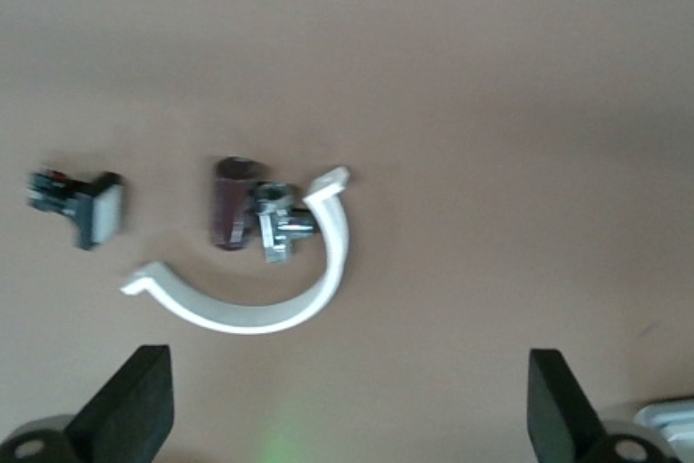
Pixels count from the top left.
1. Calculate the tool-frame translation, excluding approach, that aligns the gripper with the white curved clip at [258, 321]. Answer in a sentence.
To line the gripper up with the white curved clip at [258, 321] in its own frame, it should move 9.0 cm to the left and 9.5 cm down.
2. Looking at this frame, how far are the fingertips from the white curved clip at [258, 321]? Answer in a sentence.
The gap between the jaw tips and the white curved clip at [258, 321] is about 32.5 cm.
